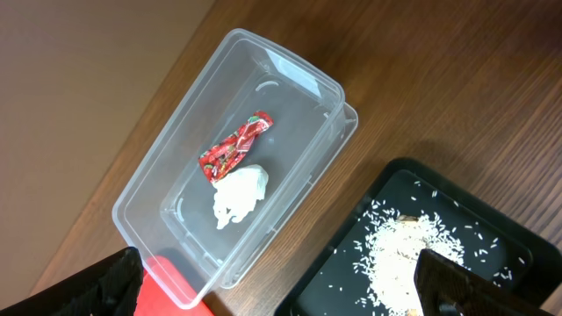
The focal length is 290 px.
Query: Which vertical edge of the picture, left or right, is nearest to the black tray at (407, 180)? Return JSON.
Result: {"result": "right"}
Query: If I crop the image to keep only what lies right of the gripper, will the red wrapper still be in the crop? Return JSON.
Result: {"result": "no"}
